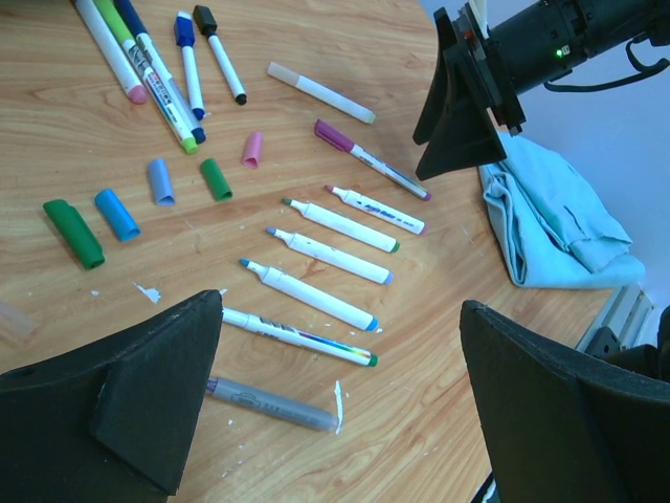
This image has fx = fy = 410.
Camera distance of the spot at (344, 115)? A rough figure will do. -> About 43 cm
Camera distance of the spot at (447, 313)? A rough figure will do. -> About 37 cm
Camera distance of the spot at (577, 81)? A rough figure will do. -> About 64 cm
